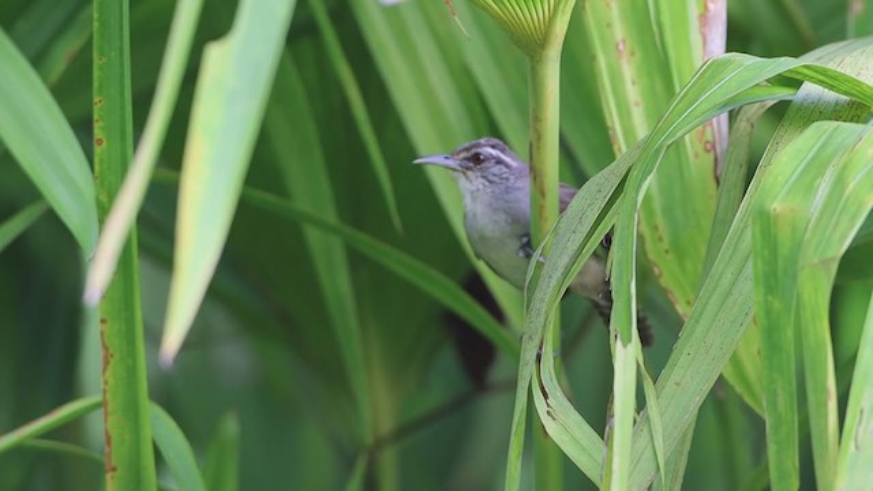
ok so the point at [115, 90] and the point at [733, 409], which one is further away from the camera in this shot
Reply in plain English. The point at [733, 409], by depth.
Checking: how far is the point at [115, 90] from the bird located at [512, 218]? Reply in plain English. My estimate is 31.3cm.
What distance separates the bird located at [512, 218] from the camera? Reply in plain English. It's 85.3cm away.
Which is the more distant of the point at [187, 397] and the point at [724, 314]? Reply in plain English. The point at [187, 397] is the farther one.
